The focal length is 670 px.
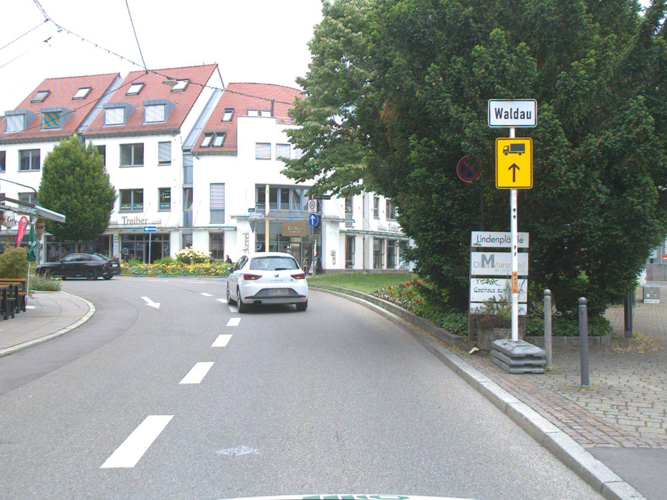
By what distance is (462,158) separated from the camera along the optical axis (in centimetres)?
1062

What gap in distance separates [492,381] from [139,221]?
4535 centimetres

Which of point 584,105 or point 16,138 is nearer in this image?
point 584,105

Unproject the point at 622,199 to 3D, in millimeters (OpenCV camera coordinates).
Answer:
(3954, -657, 9298)

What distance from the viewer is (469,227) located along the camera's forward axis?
10.4 meters

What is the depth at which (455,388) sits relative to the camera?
24.5 ft

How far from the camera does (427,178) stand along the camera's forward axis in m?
10.2

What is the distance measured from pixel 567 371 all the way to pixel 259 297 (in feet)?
30.0

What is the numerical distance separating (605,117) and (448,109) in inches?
87.3

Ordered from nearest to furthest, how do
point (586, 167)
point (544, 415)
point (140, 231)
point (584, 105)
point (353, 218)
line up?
point (544, 415), point (586, 167), point (584, 105), point (140, 231), point (353, 218)

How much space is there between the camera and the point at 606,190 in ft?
28.4

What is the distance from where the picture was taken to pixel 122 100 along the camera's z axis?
53.9m

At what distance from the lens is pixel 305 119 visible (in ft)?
84.6

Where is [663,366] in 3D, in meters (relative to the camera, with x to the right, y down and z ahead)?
(4.06, 1.36, 8.37)

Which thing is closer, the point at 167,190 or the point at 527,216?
the point at 527,216

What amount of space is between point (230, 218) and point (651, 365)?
41.3 metres

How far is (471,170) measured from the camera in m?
10.5

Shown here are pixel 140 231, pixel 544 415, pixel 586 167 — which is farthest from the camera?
pixel 140 231

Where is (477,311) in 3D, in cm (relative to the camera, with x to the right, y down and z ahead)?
(197, 81, 929)

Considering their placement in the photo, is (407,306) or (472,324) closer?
(472,324)

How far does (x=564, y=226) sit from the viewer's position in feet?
30.8

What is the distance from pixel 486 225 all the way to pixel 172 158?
4137 centimetres

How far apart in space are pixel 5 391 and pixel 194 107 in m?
45.2
